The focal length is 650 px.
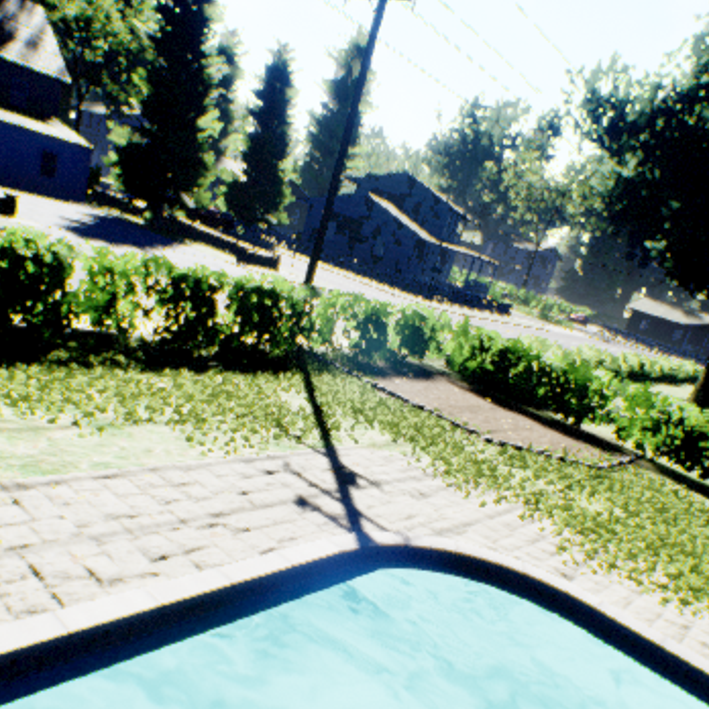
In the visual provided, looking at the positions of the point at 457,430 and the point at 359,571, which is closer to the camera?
the point at 359,571

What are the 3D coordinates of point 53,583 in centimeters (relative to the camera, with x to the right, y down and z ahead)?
(-260, 200, 545)

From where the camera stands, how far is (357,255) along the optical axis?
201 ft

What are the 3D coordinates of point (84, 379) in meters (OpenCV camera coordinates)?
(-4.37, 0.48, 10.70)

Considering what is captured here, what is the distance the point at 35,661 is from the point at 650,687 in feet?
22.5

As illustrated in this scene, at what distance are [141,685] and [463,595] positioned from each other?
4479mm

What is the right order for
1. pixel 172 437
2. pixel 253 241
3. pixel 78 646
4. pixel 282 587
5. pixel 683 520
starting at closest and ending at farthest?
pixel 78 646 < pixel 282 587 < pixel 172 437 < pixel 683 520 < pixel 253 241

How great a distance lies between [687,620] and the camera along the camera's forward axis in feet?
27.2

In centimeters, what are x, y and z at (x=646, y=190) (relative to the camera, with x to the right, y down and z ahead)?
(1531, -827, 3553)

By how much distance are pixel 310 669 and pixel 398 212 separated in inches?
2327

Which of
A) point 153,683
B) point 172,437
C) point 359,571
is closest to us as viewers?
point 153,683

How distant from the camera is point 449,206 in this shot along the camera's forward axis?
6755 cm

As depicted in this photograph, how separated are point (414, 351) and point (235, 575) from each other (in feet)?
50.2

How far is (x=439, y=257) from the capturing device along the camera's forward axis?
71.8 m

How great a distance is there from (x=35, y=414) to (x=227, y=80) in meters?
84.1

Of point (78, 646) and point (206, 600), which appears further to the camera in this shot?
point (206, 600)

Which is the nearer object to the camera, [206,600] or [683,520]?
[206,600]

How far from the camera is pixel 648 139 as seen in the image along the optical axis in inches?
1218

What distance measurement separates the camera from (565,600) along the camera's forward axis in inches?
320

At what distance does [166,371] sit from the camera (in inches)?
489

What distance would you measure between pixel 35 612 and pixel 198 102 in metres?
41.1

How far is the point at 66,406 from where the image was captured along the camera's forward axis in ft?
31.1

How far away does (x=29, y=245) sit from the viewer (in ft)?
38.1
